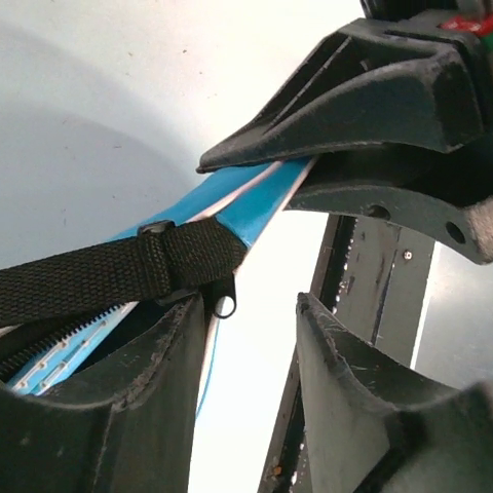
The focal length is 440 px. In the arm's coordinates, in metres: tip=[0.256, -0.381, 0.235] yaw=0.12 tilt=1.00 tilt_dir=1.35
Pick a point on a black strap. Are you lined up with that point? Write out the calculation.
Black strap: at (141, 267)
Going straight down, the gripper lands at: (121, 279)
Error right in the picture ≈ -0.038 m (as if seen from straight overhead; perspective puts the point's pixel right of the landing spot)
Error up in the picture ≈ 0.012 m
Picture right, in the arm's axes = (cos(yaw), sin(yaw)) = (cos(0.12), sin(0.12)) = (0.993, 0.120)
Picture up, in the arm's axes = (-sin(yaw), cos(yaw)) = (-0.120, 0.993)
Move = error right * picture right + error up * picture up = -0.038 * (0.993, 0.120) + 0.012 * (-0.120, 0.993) = (-0.039, 0.007) m
New position = tip + move = (0.256, -0.381) + (-0.039, 0.007) = (0.217, -0.374) m
Distance to move = sqrt((-0.039)^2 + 0.007^2) = 0.040 m
Lined up (within 0.02 m)? 0.040 >= 0.02, so no
